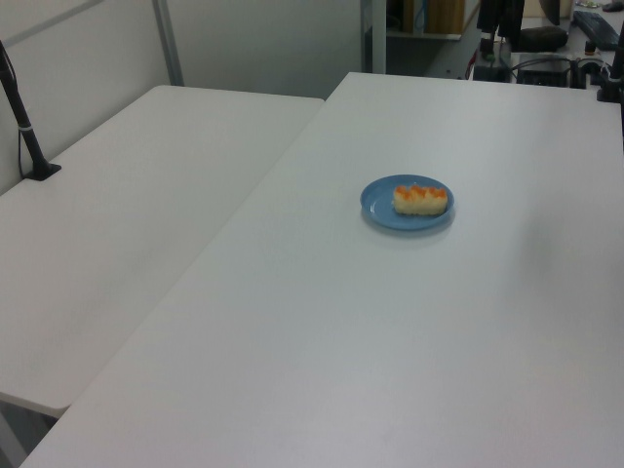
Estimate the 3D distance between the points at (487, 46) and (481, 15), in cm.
5.9
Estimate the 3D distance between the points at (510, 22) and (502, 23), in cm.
1.4
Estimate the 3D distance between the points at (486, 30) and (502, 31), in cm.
12.0
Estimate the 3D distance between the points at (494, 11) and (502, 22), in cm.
12.5
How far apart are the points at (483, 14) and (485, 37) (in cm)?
4.7
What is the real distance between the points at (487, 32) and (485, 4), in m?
0.051
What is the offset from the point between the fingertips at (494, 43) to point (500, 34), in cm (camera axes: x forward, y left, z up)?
2.9, -2.0, 2.6
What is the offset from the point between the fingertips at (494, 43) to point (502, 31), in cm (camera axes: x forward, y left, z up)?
2.4, -2.2, 2.9
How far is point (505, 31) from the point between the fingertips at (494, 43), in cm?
4.4
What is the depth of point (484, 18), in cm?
102.2
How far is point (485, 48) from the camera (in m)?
1.038
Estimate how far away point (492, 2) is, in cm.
97.8
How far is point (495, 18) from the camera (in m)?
1.013
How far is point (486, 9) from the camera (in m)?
0.988
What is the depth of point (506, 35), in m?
1.105
